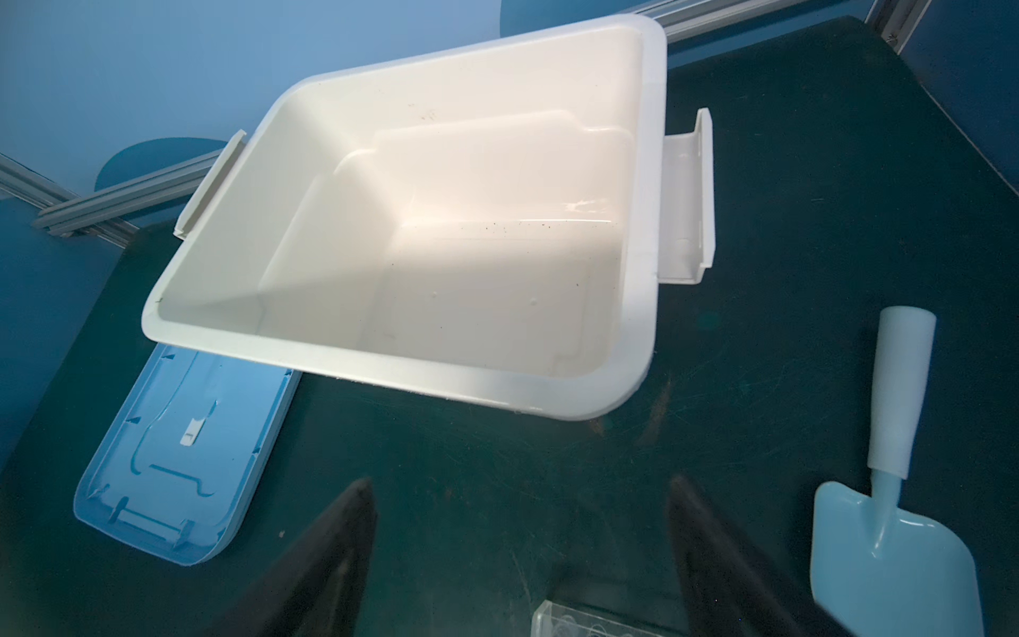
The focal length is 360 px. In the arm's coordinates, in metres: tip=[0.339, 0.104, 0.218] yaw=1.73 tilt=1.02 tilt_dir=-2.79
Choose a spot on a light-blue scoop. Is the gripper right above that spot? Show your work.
Light-blue scoop: at (882, 524)
Where the gripper would land: (590, 504)
Gap right in the image ≈ 0.172 m
Gap up in the image ≈ -0.011 m
Image right, in the arm's axes = (cos(yaw), sin(yaw)) = (cos(1.73), sin(1.73)) = (-0.159, 0.987)
Image up, in the arm's axes = (-sin(yaw), cos(yaw)) = (-0.987, -0.159)
Move = gap right × image right + gap up × image up = 0.172 × (-0.159, 0.987) + (-0.011) × (-0.987, -0.159) = (-0.016, 0.172) m
New position = tip + move = (0.339, 0.104) + (-0.016, 0.172) = (0.323, 0.276) m
Distance to move = √((-0.016)² + 0.172²) = 0.173 m
Lined up (within 0.02 m)? 0.173 ≥ 0.02, so no
